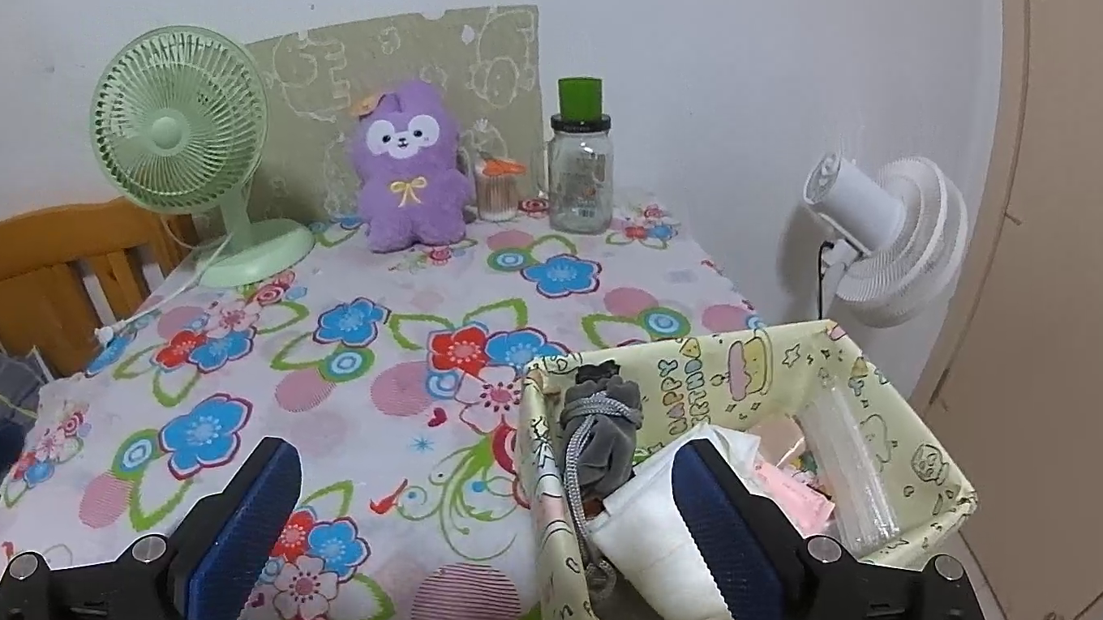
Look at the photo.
If a tracker's offset is estimated x minus true x (rightward positive), and it put the estimate on the white fan when the truth was the purple plush toy, is the offset positive or negative?
Positive
Which is nearer the left edge of the frame, the purple plush toy or the white fan?
The purple plush toy
